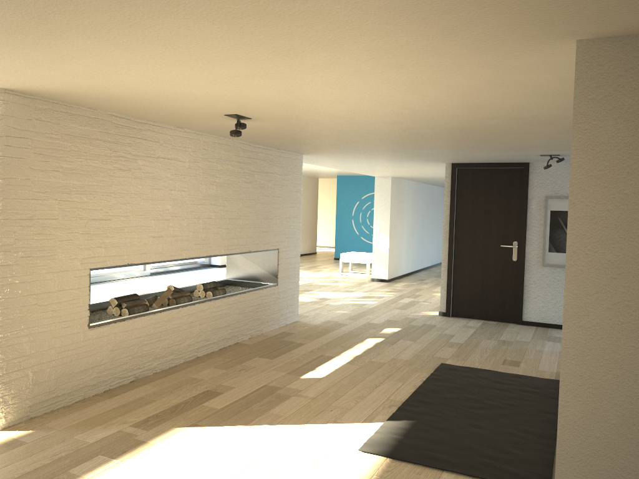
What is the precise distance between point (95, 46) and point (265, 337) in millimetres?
3920

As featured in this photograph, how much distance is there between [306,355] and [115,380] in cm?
170

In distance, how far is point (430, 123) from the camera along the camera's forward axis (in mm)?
3900

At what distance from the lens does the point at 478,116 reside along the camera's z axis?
3543 mm

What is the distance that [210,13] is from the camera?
1788 mm

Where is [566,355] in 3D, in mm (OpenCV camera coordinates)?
(888, 441, 1985)

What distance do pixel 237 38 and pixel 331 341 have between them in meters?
3.98

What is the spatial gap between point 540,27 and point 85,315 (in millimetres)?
3209

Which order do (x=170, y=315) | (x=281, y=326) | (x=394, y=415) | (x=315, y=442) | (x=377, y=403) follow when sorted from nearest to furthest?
(x=315, y=442)
(x=394, y=415)
(x=377, y=403)
(x=170, y=315)
(x=281, y=326)

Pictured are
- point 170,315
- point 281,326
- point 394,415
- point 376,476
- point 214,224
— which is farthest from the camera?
point 281,326

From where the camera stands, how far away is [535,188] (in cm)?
657

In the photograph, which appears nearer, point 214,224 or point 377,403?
point 377,403

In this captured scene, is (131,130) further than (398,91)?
Yes

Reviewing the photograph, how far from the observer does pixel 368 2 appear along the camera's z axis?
166 centimetres

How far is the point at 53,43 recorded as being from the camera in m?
2.18

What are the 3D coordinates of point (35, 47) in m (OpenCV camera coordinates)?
(-1.15, -0.75, 2.24)

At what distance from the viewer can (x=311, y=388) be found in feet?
13.4

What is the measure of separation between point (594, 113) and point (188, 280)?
28.1 ft

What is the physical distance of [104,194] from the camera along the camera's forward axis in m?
3.80

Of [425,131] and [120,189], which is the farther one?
[425,131]

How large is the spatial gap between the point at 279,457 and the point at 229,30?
216 centimetres

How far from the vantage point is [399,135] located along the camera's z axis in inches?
180

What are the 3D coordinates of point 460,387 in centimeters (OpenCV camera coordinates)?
(107, 117, 419)
